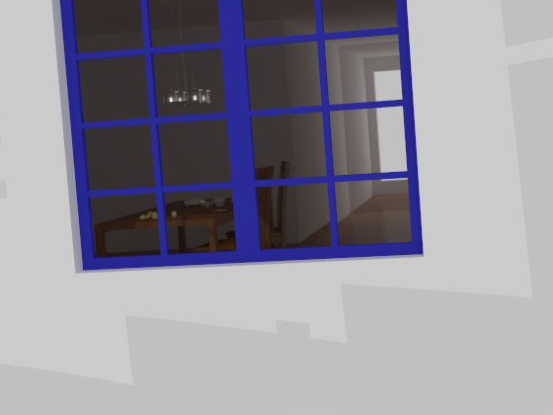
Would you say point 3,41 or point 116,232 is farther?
point 116,232

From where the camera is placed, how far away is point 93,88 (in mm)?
9836

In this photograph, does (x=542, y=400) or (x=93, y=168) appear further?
(x=93, y=168)

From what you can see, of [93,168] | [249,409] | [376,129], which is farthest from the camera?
[376,129]

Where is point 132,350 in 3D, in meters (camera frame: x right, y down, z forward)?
(-0.69, 0.69, 4.37)

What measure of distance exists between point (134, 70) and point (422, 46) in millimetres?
6259

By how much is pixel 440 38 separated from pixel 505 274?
3.64 ft

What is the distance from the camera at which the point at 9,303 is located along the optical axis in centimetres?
450

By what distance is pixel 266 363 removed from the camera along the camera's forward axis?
4.22 m

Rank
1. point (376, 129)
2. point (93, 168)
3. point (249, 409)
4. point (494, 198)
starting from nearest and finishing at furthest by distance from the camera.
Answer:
point (494, 198)
point (249, 409)
point (93, 168)
point (376, 129)

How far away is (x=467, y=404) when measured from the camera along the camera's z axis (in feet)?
13.2

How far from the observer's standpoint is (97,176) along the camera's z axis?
993 centimetres

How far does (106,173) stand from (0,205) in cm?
549

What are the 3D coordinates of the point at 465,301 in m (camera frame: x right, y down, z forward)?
(0.87, 0.43, 3.98)

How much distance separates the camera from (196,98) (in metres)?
7.02

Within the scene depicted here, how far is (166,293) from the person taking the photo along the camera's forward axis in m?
4.30

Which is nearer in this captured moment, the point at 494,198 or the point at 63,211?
the point at 494,198

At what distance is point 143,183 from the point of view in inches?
387

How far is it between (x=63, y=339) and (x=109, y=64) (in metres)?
5.82

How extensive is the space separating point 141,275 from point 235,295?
474 millimetres

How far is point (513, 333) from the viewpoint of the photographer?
394 centimetres

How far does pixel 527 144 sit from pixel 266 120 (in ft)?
18.9

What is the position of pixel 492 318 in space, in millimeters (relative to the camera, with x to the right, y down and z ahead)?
(986, 510, 3960)
